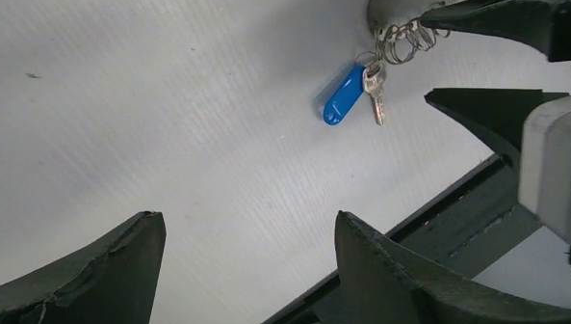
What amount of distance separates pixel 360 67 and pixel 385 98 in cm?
4.1

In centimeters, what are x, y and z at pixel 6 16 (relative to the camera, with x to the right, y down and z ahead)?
(-14.2, -7.4, 20.1)

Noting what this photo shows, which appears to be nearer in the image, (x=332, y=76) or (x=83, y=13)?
(x=83, y=13)

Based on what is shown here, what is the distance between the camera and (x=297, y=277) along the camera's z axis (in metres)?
0.366

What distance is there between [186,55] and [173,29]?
0.055 ft

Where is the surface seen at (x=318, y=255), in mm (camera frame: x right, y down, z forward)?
(28, 81, 367)

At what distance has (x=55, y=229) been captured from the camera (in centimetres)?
25.4

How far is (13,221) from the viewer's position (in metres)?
0.240

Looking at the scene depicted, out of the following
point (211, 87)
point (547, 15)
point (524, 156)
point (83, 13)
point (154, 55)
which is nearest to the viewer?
point (524, 156)

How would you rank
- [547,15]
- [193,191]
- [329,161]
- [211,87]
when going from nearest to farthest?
[547,15] → [211,87] → [193,191] → [329,161]

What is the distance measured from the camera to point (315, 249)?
0.363m

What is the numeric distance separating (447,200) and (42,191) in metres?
0.357

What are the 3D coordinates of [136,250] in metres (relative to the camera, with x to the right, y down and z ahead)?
(-0.041, 0.024, 0.112)

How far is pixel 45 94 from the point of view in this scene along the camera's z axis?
22.3cm

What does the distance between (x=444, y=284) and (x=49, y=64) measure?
0.728 ft

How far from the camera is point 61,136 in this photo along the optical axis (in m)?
0.234

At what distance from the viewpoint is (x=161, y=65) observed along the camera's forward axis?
0.803 feet

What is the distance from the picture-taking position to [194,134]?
271mm

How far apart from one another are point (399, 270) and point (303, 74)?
0.705 ft

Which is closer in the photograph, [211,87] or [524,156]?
[524,156]

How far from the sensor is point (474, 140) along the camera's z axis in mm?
395

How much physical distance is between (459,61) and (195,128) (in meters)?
0.221
